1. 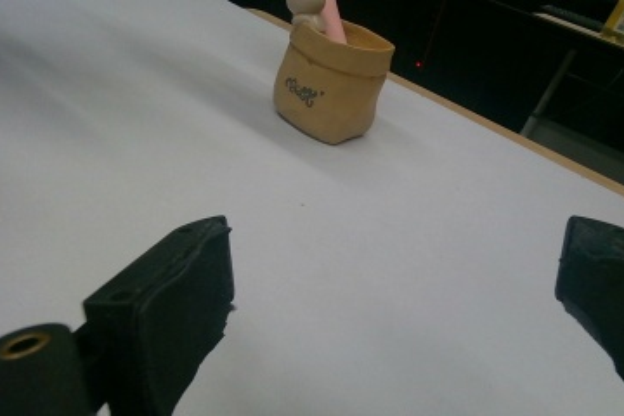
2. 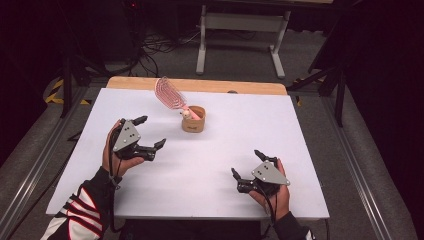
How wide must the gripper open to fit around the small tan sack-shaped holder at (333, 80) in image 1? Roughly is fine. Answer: Around 8cm.
